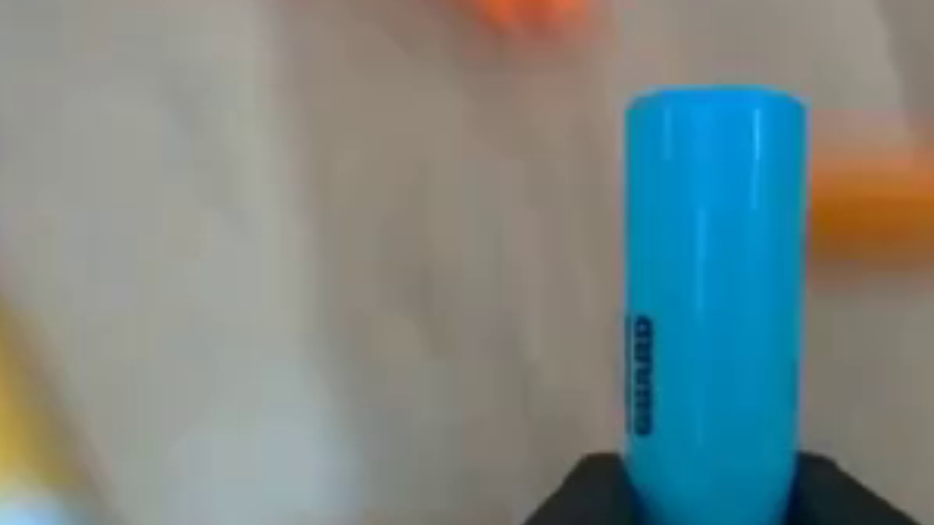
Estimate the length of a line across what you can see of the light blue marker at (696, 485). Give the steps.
True size ≈ 1.5 cm
Endpoints: (634, 485), (793, 487)
Size in pixels = √((793 − 634)² + (487 − 485)²) = 159 px
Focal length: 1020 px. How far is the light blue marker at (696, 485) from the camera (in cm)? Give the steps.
Depth = focal length × true size / size in pixels = 1020 × 1.5 / 159 = 9.6 cm
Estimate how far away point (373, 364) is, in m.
0.145
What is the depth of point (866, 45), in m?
0.150
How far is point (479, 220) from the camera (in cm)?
14.8
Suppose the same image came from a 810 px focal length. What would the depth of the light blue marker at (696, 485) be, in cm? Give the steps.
Depth = focal length × true size / size in pixels = 810 × 1.5 / 159 = 7.6 cm
